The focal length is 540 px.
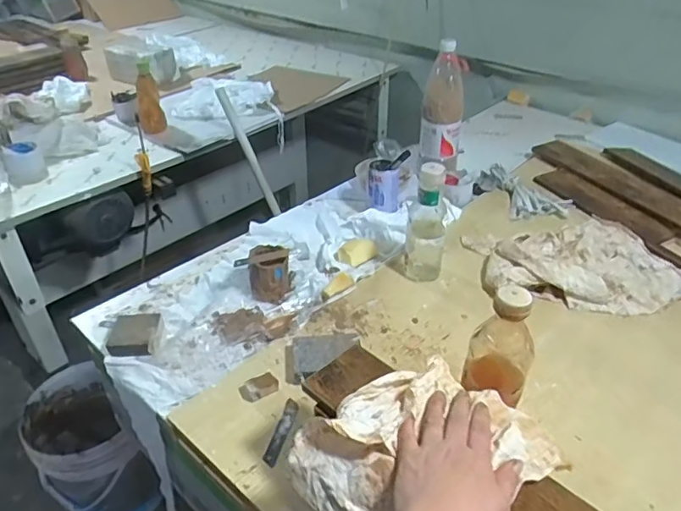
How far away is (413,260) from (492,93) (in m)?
1.03

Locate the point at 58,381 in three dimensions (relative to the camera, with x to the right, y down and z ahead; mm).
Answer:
(-734, 328, 1415)

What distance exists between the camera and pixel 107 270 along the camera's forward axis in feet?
5.72

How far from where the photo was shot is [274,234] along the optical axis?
1.04 metres

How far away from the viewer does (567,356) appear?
800mm

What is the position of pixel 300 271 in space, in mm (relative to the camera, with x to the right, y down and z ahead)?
(-69, 27, 932)

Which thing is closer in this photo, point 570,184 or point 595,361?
point 595,361

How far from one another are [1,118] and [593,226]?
135.5 cm

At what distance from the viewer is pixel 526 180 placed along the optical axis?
1.21 m

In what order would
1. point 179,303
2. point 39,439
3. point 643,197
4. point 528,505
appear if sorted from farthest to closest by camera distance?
point 39,439, point 643,197, point 179,303, point 528,505

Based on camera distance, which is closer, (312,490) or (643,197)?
(312,490)

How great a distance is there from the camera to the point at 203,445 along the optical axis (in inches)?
26.20

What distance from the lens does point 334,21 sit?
2.02 metres

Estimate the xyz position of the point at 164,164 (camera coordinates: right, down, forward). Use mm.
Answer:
(-420, -218, 1297)

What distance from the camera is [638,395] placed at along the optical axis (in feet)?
2.44

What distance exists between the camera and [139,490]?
1336mm

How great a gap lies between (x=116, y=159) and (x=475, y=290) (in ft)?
3.01

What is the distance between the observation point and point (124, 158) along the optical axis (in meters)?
1.32

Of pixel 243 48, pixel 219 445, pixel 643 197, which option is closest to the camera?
pixel 219 445

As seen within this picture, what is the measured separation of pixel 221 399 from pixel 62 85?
47.79 inches

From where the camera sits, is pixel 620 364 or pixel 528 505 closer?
pixel 528 505

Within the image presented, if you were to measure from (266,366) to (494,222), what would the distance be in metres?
0.54

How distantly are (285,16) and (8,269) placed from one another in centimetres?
149.1
